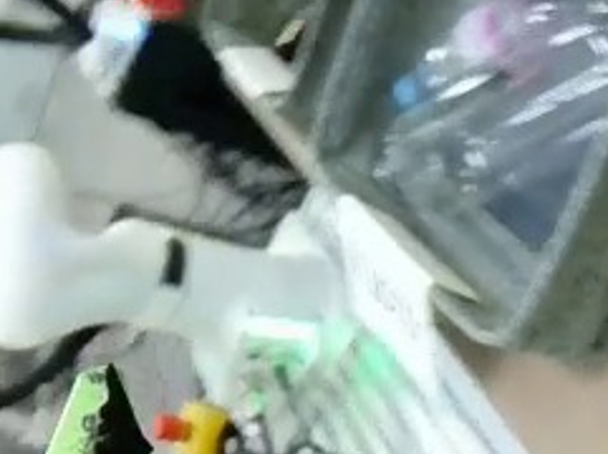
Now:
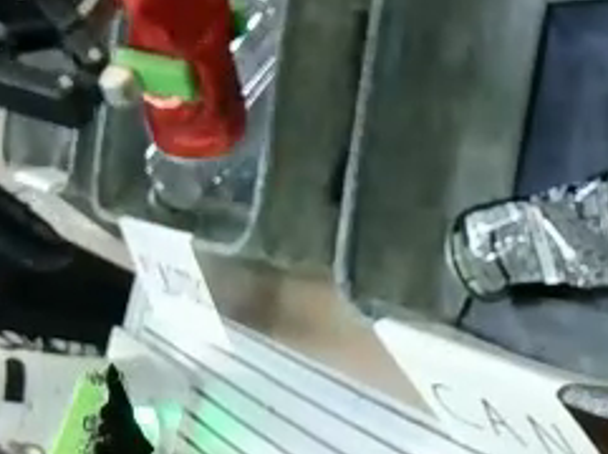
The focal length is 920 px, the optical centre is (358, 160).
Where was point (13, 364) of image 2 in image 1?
[174, 246]
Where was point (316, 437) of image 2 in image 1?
[490, 447]
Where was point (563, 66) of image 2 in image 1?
out of view
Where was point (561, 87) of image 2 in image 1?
out of view
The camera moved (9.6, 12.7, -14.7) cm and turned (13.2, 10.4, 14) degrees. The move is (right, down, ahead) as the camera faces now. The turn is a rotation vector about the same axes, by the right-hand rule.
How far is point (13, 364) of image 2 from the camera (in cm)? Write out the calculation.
Match in image 1: (174, 246)
Lens distortion: too large to triangulate
Depth by eye ≈ 102.2 cm
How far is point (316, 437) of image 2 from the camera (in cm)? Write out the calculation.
Match in image 1: (490, 447)
Lens distortion: too large to triangulate
Depth by eye ≈ 83.0 cm
